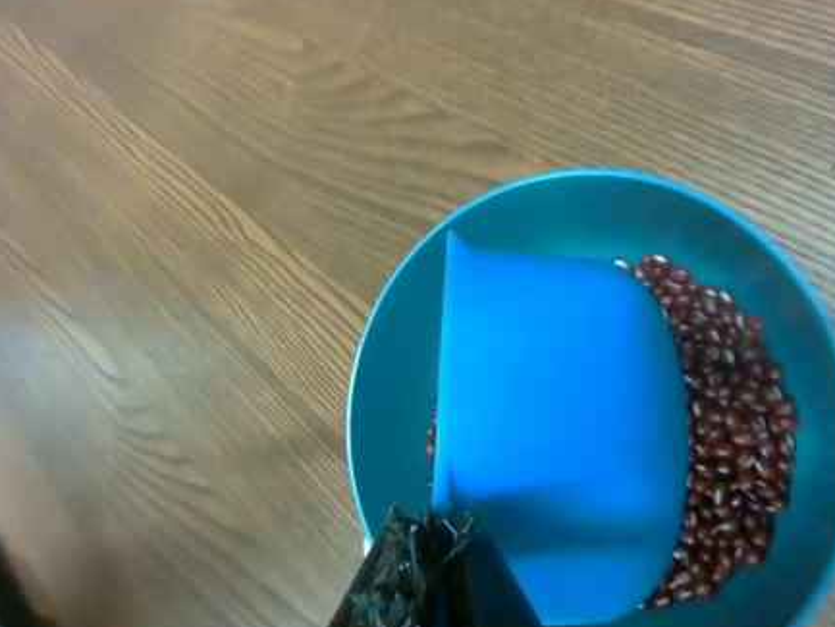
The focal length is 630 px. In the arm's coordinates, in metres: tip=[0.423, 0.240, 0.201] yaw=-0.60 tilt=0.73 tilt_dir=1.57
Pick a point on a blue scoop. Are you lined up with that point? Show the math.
Blue scoop: at (562, 419)
Spot straight below the gripper: (663, 465)
Offset right in the picture ≈ 0.013 m, ignoring height (the point only appears left of the landing spot because of the viewpoint)
Offset up in the picture ≈ 0.020 m
Picture right, in the arm's axes = (cos(yaw), sin(yaw)) = (cos(-0.60), sin(-0.60)) = (0.825, -0.565)
Picture up, in the arm's axes = (-sin(yaw), cos(yaw)) = (0.565, 0.825)
Move = offset right × picture right + offset up × picture up = 0.013 × (0.825, -0.565) + 0.020 × (0.565, 0.825) = (0.022, 0.009) m
New position = tip + move = (0.423, 0.240) + (0.022, 0.009) = (0.445, 0.249) m
Distance to move = √(0.022² + 0.009²) = 0.024 m
Lined up (within 0.02 m)? 0.024 ≥ 0.02, so no
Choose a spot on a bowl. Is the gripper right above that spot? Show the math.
Bowl: at (604, 215)
Spot straight below the gripper: (663, 465)
Offset right in the picture ≈ -0.004 m
Offset up in the picture ≈ 0.093 m
Picture right, in the arm's axes = (cos(yaw), sin(yaw)) = (cos(-0.60), sin(-0.60)) = (0.825, -0.565)
Picture up, in the arm's axes = (-sin(yaw), cos(yaw)) = (0.565, 0.825)
Move = offset right × picture right + offset up × picture up = -0.004 × (0.825, -0.565) + 0.093 × (0.565, 0.825) = (0.049, 0.079) m
New position = tip + move = (0.423, 0.240) + (0.049, 0.079) = (0.472, 0.319) m
Distance to move = √(0.049² + 0.079²) = 0.093 m
Lined up (within 0.02 m)? 0.093 ≥ 0.02, so no
